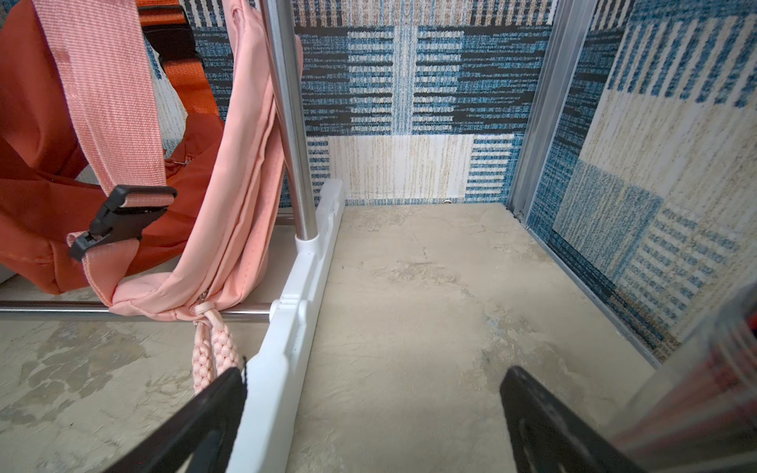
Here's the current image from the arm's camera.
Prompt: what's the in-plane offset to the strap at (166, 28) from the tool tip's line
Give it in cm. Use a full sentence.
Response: Pointing the fingers straight at the strap at (166, 28) calls for a shift of 21.8 cm to the left and 14.3 cm up.

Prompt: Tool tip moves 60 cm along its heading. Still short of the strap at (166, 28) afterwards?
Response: No

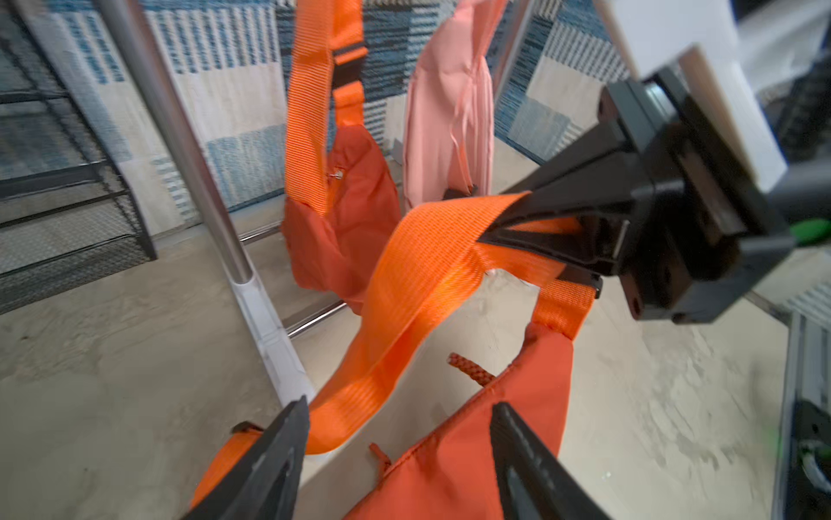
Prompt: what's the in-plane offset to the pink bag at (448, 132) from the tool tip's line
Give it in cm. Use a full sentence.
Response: Pointing the fingers straight at the pink bag at (448, 132) calls for a shift of 6.5 cm to the right and 4.5 cm up.

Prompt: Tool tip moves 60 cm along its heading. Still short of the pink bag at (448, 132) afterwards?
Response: No

